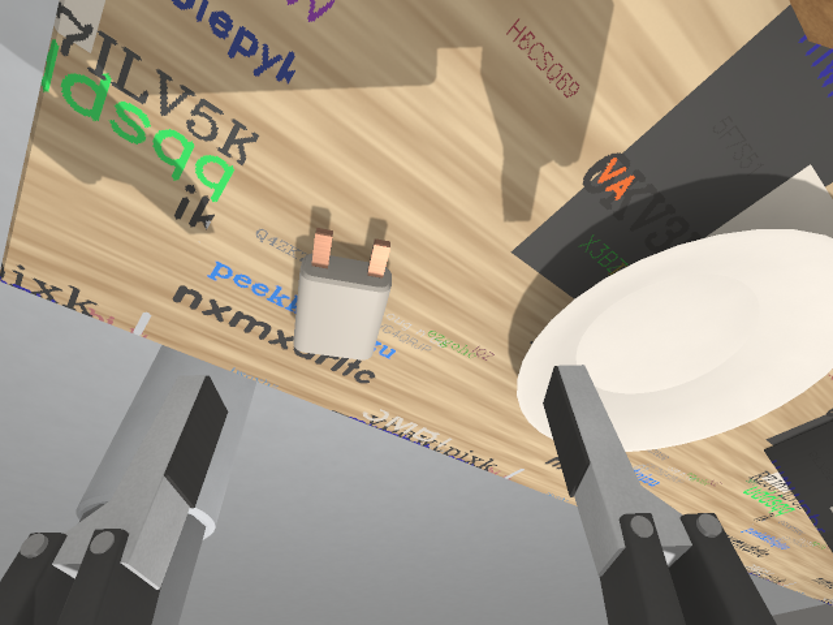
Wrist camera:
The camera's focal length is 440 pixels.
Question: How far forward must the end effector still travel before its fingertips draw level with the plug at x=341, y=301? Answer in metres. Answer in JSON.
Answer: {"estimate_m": 0.046}

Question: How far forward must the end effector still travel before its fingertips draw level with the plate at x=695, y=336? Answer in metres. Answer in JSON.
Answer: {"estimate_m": 0.063}

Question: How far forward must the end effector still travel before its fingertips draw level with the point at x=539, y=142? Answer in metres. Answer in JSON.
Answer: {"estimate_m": 0.064}

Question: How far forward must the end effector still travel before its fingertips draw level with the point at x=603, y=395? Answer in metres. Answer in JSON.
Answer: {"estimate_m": 0.061}

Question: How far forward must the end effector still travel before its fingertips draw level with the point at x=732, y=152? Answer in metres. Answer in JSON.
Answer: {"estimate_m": 0.065}

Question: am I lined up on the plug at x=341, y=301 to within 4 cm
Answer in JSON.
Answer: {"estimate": true}

